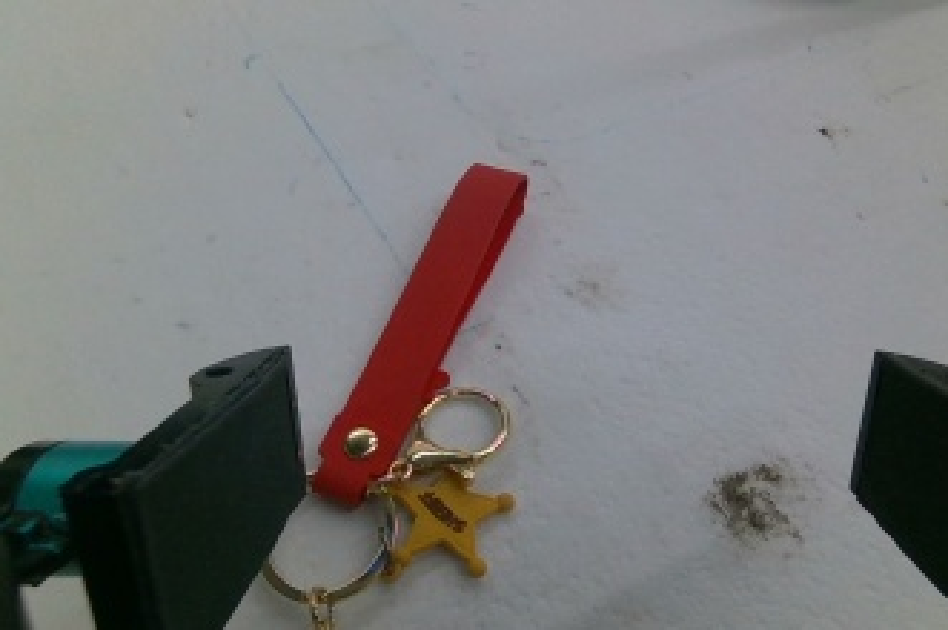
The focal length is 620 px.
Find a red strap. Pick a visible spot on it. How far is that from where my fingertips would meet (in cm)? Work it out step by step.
Where the fingertips would meet: pixel (568, 385), depth: about 11.4 cm
Red strap: pixel (402, 379), depth: about 15.9 cm
Ahead = object depth - fingertip depth = 15.9 - 11.4 = 4.5 cm
Right of the fingertips: about -3.8 cm
Down from the fingertips: about 0.2 cm
Distance = sqrt(ahead^2 + right^2 + down^2) = sqrt(4.5^2 + (-3.8)^2 + 0.2^2) = 5.9 cm
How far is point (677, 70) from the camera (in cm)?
25.5
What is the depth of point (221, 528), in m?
0.074
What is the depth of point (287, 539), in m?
0.143
